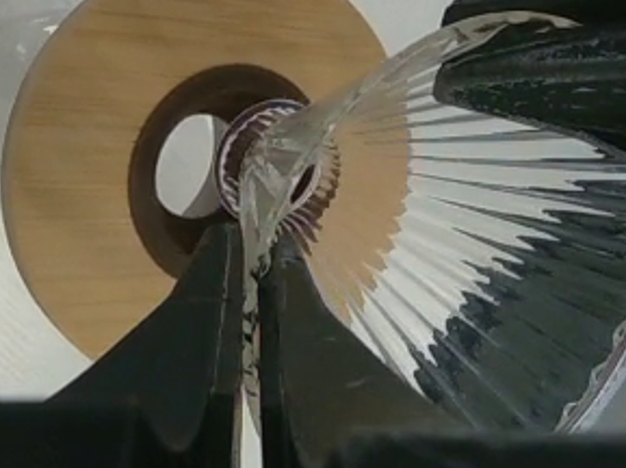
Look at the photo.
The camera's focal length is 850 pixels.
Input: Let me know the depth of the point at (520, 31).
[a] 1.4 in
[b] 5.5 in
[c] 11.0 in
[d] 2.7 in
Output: [b]
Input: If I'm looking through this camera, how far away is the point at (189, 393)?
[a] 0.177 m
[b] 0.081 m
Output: [b]
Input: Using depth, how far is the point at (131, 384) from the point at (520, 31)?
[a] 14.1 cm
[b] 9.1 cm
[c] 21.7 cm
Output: [b]
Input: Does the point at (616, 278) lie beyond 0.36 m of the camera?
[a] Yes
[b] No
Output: [b]
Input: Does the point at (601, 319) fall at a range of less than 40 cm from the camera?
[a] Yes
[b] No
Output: [a]
